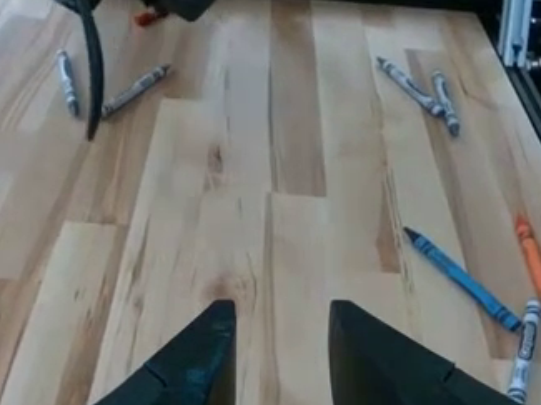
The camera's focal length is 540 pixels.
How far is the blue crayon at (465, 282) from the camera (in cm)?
32.9
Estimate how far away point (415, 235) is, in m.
0.360
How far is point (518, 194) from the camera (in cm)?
40.0
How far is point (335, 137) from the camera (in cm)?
43.1
